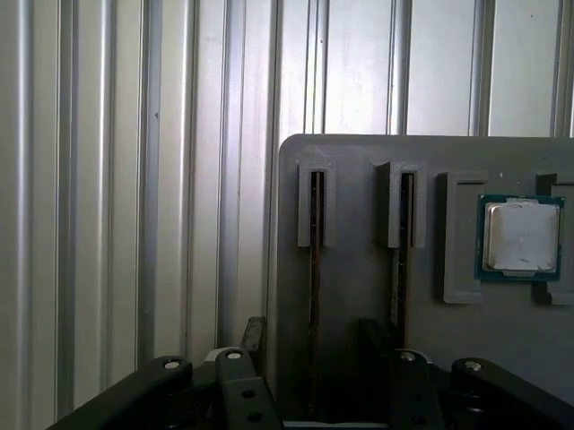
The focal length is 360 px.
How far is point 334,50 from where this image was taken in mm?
167

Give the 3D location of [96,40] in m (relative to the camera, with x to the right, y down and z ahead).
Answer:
(-0.091, -0.085, 0.167)

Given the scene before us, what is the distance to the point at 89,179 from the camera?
0.170 meters

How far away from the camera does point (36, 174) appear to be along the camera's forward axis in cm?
17.0

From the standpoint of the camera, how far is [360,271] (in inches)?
6.42

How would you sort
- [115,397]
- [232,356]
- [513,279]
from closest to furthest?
[115,397] → [232,356] → [513,279]

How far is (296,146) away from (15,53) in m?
0.142

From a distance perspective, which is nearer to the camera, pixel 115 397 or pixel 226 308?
pixel 115 397

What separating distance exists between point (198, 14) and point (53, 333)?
0.171 meters

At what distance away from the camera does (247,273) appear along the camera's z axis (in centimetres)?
17.1

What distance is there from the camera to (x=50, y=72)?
16.8 cm

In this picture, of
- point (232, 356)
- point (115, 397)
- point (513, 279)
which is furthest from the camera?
point (513, 279)

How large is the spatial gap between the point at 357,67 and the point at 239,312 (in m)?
0.130

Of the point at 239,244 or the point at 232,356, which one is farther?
the point at 239,244

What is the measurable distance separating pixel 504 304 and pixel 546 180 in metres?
0.059

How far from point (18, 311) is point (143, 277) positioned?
2.54 inches

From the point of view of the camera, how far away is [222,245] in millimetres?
171

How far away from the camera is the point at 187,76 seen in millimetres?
168

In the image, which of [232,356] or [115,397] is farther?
[232,356]

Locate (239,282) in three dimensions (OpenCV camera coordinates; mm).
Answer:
(-23, 31, 171)

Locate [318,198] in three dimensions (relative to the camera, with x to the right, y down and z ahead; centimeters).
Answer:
(1.3, -0.8, 14.2)

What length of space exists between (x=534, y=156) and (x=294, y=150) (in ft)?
0.361

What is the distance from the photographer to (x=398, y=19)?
0.546 ft
